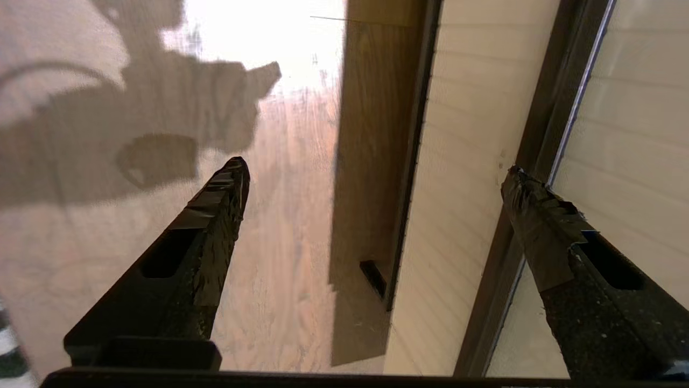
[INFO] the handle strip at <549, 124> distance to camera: 7.5 inches
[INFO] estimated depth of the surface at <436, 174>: 12.6 inches
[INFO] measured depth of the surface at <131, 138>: 14.4 inches
